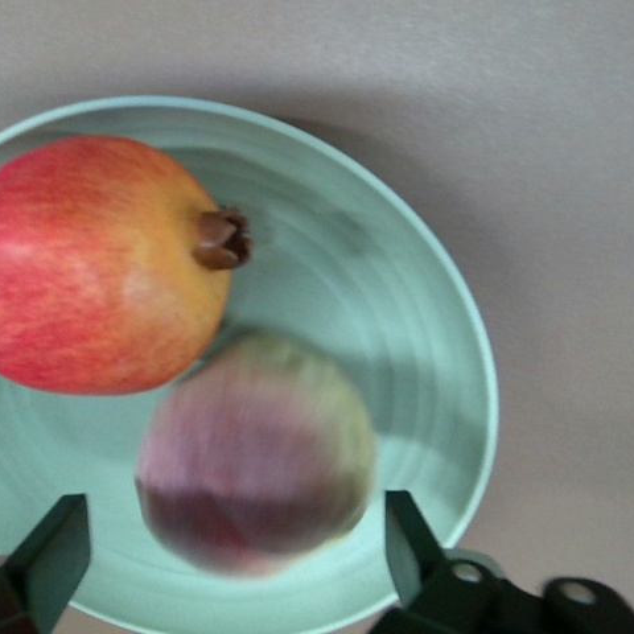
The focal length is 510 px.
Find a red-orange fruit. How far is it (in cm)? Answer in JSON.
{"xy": [85, 263], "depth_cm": 12.5}
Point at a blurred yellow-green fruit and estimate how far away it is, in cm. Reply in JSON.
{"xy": [255, 456], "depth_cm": 14.1}
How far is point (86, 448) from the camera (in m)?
0.216
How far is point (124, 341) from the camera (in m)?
0.134
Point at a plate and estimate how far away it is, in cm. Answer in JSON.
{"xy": [400, 303], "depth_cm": 17.2}
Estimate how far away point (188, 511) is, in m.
0.145
